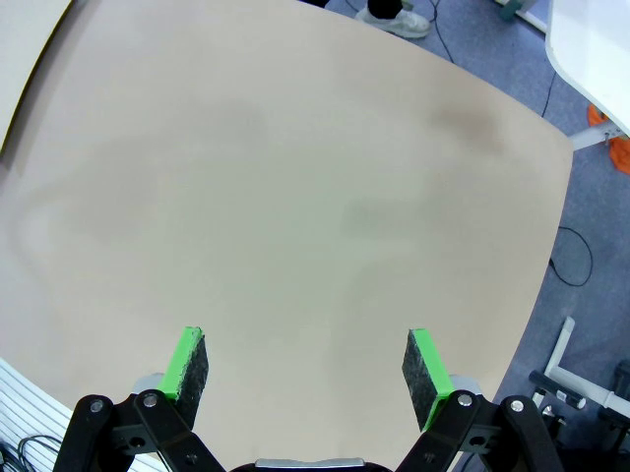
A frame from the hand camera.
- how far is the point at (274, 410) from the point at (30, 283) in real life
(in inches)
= 13.9
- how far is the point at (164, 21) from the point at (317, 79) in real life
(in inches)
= 8.5
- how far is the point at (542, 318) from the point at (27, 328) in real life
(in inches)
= 68.0
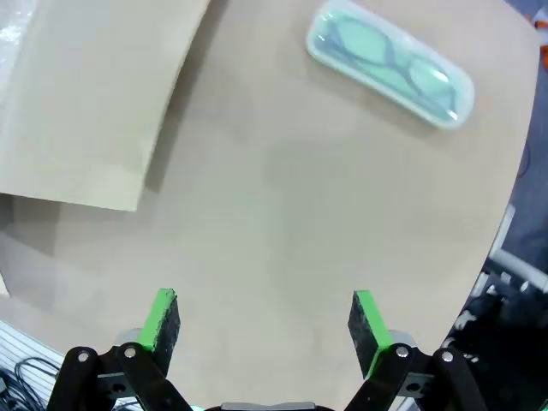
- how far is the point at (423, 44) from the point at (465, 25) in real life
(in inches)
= 2.7
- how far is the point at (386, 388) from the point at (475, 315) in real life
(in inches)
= 66.5
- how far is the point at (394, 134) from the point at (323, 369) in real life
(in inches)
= 10.3
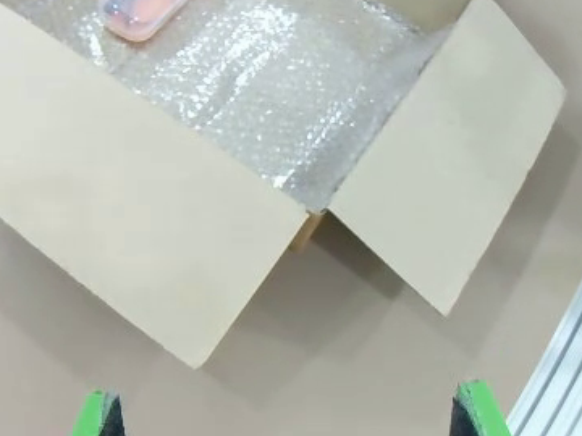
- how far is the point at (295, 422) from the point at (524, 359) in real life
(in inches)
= 8.2
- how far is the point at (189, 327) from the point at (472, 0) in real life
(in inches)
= 13.3
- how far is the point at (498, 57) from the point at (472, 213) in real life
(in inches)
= 5.4
